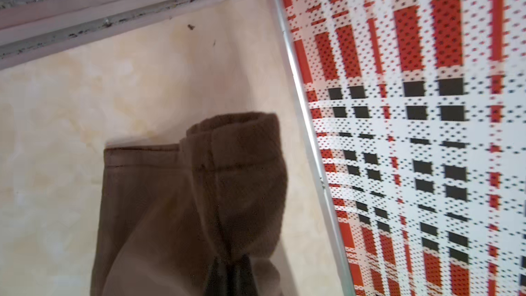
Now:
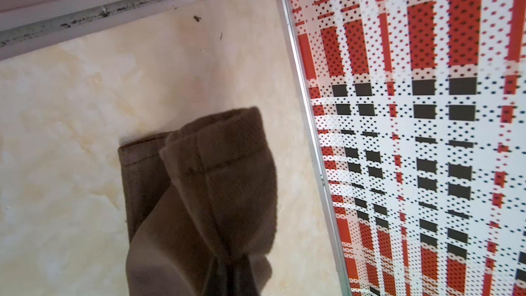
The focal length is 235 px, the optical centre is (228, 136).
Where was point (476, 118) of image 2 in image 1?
[466, 118]
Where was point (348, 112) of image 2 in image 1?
[344, 115]
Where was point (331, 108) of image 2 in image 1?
[328, 110]
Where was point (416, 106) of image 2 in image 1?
[408, 107]
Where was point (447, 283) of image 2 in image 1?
[452, 290]
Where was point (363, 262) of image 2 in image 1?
[367, 268]
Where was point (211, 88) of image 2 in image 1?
[205, 90]
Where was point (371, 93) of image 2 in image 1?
[365, 96]
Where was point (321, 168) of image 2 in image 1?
[320, 171]
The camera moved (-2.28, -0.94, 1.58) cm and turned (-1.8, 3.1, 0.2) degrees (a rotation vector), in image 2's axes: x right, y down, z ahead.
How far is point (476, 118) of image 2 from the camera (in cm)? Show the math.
Match in image 1: (466, 118)
Lens distortion: small
With the camera's turn undone = (466, 118) rotated by (1.8, -3.1, -0.2) degrees = (442, 111)
Parallax in x = 442 - 476 = -34 px
Pixels from centre = 442 - 228 = 214 px
Depth = (focal length · move right - pixels from centre · move ahead) / parallax = (235 · (-2.28) - 214 · 1.58) / (-34) = (-535.8 - 338.12) / (-34) = -873.92 / (-34) = 25.7 cm
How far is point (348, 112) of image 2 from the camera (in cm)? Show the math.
Match in image 1: (344, 115)
Lens distortion: small
With the camera's turn undone = (344, 115) rotated by (1.8, -3.1, -0.2) degrees = (329, 108)
Parallax in x = 329 - 348 = -19 px
Pixels from centre = 329 - 228 = 101 px
Depth = (focal length · move right - pixels from centre · move ahead) / parallax = (235 · (-2.28) - 101 · 1.58) / (-19) = (-535.8 - 159.58) / (-19) = -695.38 / (-19) = 36.6 cm
